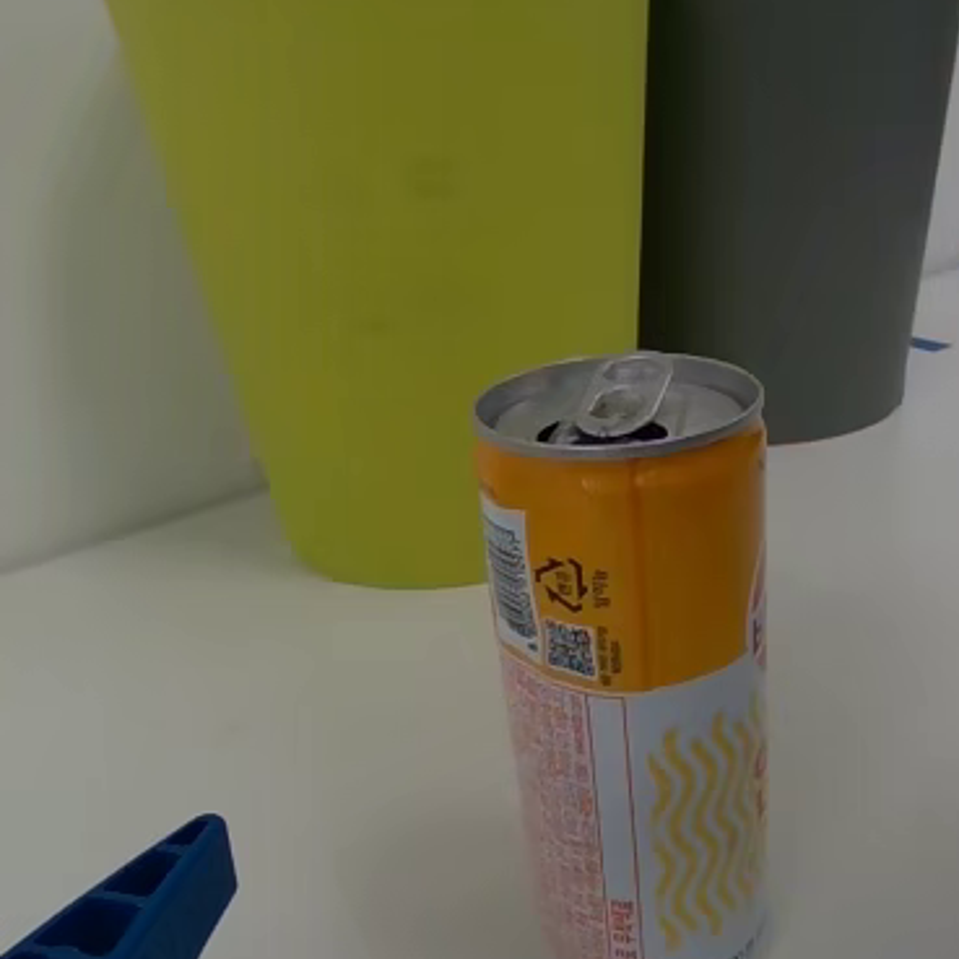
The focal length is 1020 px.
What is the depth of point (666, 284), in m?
0.498
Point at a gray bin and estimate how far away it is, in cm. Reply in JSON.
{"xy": [793, 128], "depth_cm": 44.3}
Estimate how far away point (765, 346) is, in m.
0.496
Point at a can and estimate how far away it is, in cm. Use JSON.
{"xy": [625, 554], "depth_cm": 16.7}
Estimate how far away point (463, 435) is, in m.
0.377
